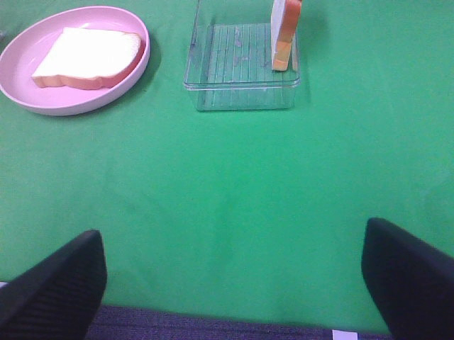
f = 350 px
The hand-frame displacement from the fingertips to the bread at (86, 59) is 17 centimeters to the left, 3 centimeters up and 38 centimeters forward.
